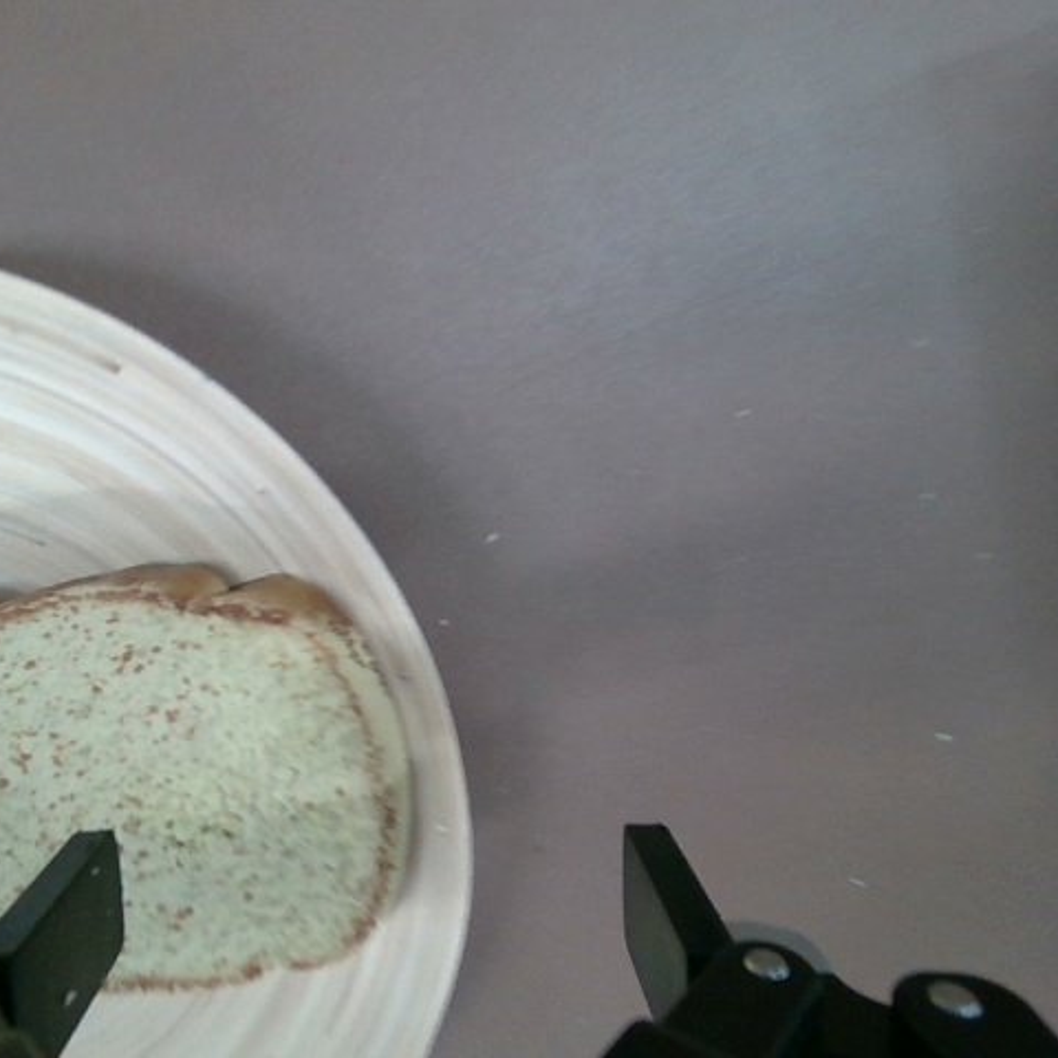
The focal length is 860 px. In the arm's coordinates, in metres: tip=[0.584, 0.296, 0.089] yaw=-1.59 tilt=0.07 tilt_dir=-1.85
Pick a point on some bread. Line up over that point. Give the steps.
Bread: pixel (190, 715)
Going straight down, the gripper lands at: (370, 756)
Error right in the picture: about -0.044 m
Error up in the picture: about 0.010 m
Picture right, in the arm's axes = (cos(yaw), sin(yaw)) = (cos(-1.59), sin(-1.59)) = (-0.019, -1.000)
Picture up, in the arm's axes = (-sin(yaw), cos(yaw)) = (1.000, -0.019)
Move = error right * picture right + error up * picture up = -0.044 * (-0.019, -1.000) + 0.010 * (1.000, -0.019) = (0.011, 0.044) m
Goal = tip + move = (0.584, 0.296) + (0.011, 0.044) = (0.595, 0.340) m
Length of the move = sqrt(0.011^2 + 0.044^2) = 0.045 m
Already lined up (within 0.02 m)? 0.045 >= 0.02, so no
